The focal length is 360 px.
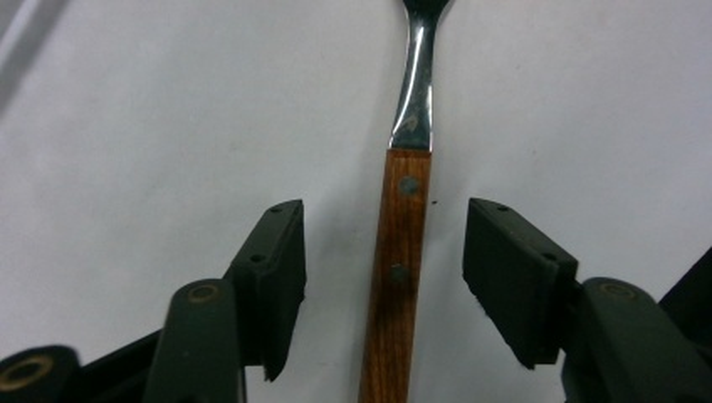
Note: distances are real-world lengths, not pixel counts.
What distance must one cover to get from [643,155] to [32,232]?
0.20 m

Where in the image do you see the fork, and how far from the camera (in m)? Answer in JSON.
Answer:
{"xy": [398, 269], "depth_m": 0.097}

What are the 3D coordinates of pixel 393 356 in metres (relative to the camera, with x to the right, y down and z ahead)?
(0.011, 0.043, 0.100)

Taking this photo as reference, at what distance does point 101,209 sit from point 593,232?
0.16 meters

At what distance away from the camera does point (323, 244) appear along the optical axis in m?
0.12

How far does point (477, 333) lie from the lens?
0.12 m

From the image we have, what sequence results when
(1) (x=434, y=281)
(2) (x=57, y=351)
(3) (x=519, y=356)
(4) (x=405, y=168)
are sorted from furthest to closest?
(1) (x=434, y=281) > (4) (x=405, y=168) > (3) (x=519, y=356) > (2) (x=57, y=351)

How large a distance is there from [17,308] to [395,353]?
0.427 ft

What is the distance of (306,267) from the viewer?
0.12 m

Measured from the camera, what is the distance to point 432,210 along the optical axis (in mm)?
119

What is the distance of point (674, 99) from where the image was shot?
11.4 centimetres

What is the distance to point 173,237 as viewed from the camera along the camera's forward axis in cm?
12.1

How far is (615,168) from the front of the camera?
4.59 inches

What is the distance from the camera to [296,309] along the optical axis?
0.281 ft

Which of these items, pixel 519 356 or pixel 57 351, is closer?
pixel 57 351

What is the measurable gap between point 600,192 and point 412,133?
6.6 cm

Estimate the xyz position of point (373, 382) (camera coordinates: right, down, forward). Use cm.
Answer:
(0.6, 5.1, 10.3)

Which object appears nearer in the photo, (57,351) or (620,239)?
(57,351)
